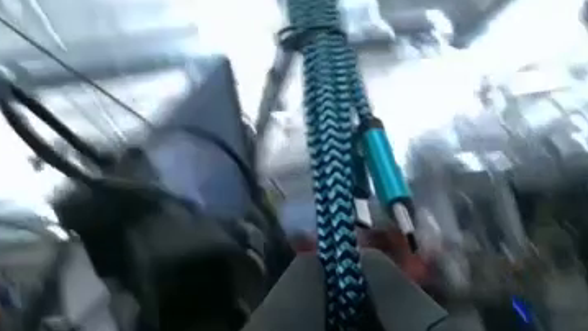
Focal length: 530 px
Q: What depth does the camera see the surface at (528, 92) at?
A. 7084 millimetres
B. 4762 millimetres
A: B. 4762 millimetres
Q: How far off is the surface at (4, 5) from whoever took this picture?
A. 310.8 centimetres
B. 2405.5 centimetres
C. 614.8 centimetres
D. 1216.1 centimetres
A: A. 310.8 centimetres
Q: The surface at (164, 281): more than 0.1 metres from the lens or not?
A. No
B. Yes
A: B. Yes
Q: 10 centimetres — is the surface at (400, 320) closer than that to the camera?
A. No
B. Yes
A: B. Yes
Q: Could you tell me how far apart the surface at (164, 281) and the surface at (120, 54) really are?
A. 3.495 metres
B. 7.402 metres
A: A. 3.495 metres
